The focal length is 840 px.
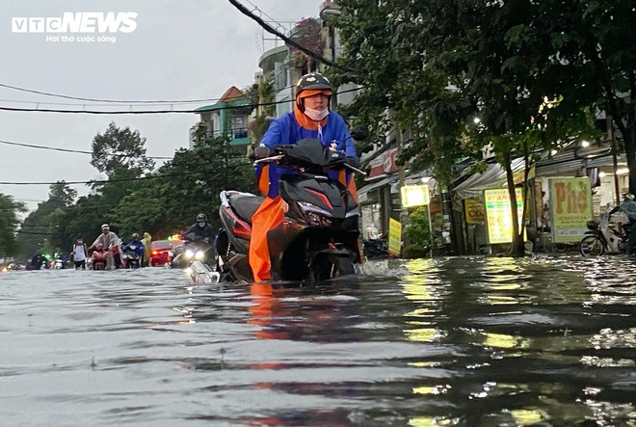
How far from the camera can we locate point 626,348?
244 centimetres

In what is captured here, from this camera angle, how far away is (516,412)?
1.59m

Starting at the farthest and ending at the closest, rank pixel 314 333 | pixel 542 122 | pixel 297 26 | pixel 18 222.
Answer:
1. pixel 18 222
2. pixel 297 26
3. pixel 542 122
4. pixel 314 333

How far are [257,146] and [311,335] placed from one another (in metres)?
3.26

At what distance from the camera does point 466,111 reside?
1321 cm

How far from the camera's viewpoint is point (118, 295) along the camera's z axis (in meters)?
6.25

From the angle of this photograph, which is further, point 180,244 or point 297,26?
point 297,26

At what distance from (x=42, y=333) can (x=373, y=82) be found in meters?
14.2

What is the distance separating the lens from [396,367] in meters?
2.18

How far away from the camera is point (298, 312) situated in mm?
3908

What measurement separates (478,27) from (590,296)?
24.5 feet

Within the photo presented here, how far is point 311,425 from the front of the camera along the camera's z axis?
1531 millimetres

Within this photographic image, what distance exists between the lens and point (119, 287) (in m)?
7.84

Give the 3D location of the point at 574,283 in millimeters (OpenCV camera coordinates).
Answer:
(1698, 465, 5523)

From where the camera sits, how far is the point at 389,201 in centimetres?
3384

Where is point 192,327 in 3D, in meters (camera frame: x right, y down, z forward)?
(-0.52, 0.47, 3.44)

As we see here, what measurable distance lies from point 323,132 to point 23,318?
2907mm

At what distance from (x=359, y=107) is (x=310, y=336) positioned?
53.3 ft

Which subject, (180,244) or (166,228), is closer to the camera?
(180,244)

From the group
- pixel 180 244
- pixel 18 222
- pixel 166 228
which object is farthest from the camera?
pixel 18 222

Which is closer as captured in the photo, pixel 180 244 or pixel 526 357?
pixel 526 357

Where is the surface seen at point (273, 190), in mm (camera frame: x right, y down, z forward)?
(-342, -176, 6367)

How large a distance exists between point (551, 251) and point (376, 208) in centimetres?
1771
